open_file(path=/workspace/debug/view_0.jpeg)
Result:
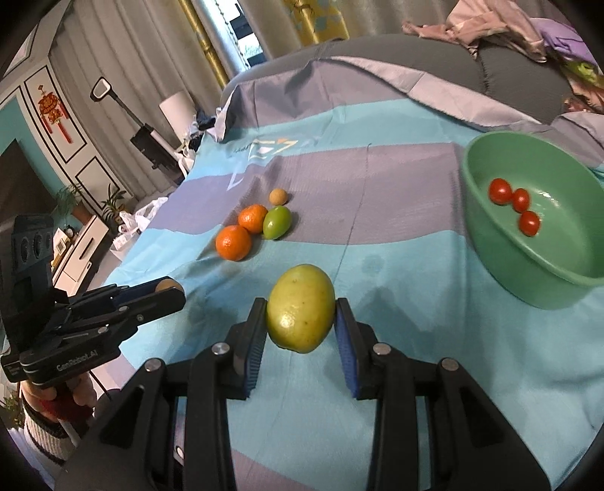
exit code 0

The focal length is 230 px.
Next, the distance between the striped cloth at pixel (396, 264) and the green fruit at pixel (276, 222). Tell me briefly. Roughly 145 mm.
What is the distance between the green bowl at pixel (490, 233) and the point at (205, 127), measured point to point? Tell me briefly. approx 804 mm
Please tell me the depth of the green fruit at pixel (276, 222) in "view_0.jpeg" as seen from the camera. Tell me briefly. Approximately 275 mm.
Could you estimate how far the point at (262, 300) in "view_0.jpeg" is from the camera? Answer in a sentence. It's about 114 mm away.
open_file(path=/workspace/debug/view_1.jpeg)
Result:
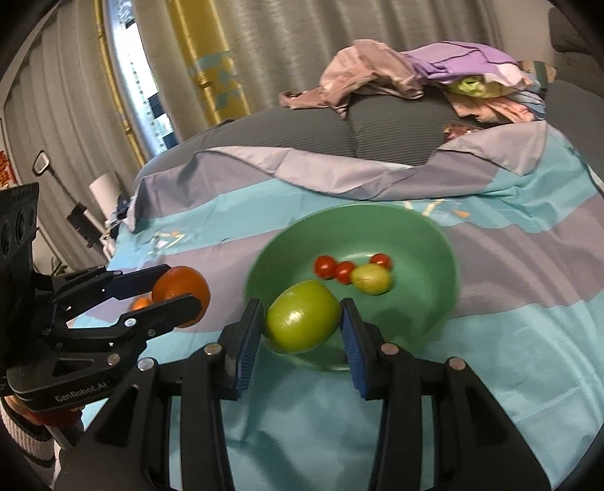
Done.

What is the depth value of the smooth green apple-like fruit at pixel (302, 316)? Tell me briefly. 100 mm.
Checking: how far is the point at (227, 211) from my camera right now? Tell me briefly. Roughly 547 mm.
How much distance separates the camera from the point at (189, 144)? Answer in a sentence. The point at (189, 144) sits about 597 mm away.
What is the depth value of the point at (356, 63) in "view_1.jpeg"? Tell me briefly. Approximately 416 mm.
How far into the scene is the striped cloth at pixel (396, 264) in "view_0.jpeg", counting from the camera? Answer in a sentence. It's about 202 mm away.
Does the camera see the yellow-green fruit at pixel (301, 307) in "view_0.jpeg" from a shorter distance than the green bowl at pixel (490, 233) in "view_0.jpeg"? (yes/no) Yes
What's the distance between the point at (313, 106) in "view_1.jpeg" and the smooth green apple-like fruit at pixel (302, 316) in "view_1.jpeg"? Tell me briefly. Best guess: 562 mm.
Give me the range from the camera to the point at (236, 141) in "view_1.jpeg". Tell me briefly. About 539 mm from the camera.
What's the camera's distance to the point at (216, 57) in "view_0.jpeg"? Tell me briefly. Maybe 783 mm.
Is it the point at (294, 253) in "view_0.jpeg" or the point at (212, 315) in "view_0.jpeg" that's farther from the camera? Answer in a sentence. The point at (294, 253) in "view_0.jpeg" lies farther out.
